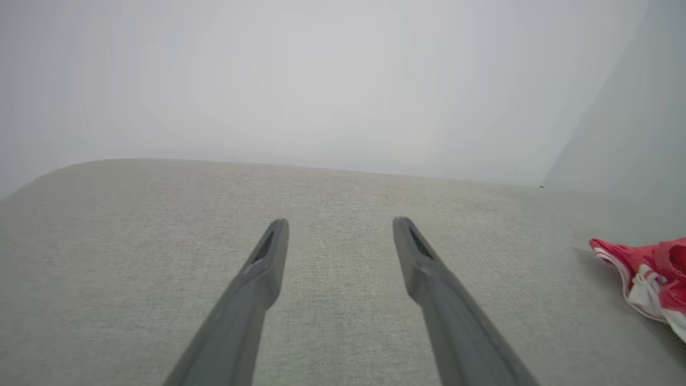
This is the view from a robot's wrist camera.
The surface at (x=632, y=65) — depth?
57.5 centimeters.
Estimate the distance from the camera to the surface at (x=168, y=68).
42.1 centimeters.
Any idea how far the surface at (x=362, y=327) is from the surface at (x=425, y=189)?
23.3 centimeters.
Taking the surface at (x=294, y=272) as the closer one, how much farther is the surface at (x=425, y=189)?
15.5 centimeters.
